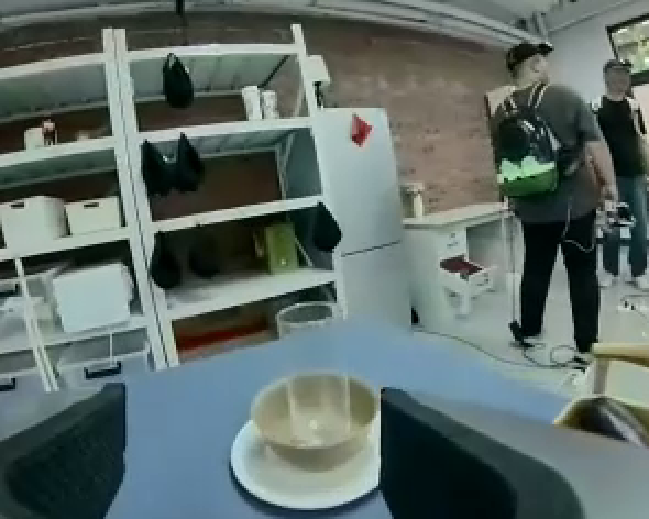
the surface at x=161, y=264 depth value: 4ft
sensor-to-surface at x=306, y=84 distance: 5ft
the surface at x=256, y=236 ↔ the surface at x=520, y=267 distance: 8ft
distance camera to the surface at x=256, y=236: 7ft
